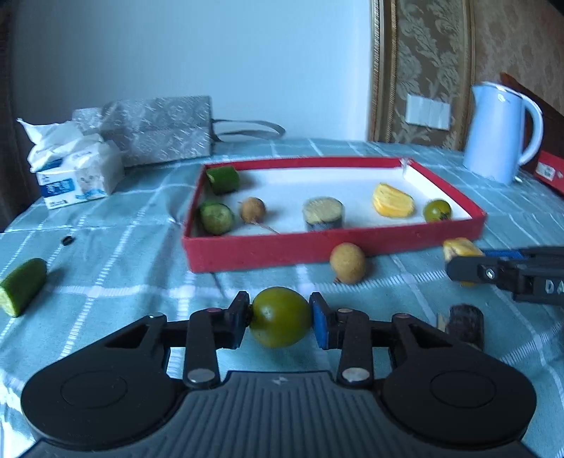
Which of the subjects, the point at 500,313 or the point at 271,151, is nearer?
the point at 500,313

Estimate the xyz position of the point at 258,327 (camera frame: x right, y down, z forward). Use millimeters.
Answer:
(-10, 47, 127)

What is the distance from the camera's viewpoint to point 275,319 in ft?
0.41

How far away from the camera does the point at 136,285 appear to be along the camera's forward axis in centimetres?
19.0

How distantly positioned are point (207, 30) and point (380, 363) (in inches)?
32.30

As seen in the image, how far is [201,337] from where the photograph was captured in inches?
3.05

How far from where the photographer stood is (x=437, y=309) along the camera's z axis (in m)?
0.17

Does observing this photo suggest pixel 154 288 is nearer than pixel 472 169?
Yes

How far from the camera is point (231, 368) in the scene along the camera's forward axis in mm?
137

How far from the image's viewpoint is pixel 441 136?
0.71 m

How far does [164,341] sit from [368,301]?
14.8 centimetres

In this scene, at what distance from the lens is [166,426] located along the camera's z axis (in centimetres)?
4.1

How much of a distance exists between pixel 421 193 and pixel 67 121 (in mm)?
1008

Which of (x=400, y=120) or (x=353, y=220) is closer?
(x=353, y=220)

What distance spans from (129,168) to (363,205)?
16.70 inches

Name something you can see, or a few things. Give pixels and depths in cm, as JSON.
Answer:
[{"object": "green tomato", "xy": [281, 316], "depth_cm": 12.4}]

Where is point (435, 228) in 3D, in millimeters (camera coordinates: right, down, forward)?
(147, -6, 218)

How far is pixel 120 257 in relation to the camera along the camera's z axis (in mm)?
220
